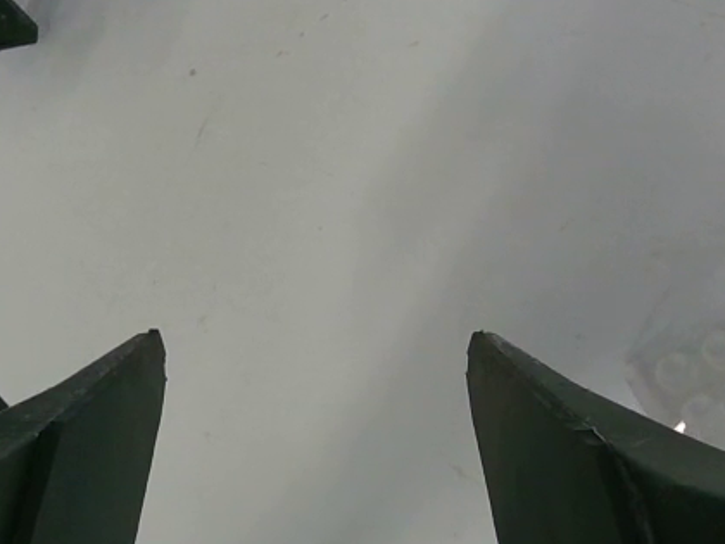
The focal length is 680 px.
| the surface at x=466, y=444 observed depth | 324 mm |
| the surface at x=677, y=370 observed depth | 295 mm |
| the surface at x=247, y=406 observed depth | 366 mm |
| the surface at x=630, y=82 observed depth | 308 mm |
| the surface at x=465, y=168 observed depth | 331 mm |
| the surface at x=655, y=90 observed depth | 304 mm |
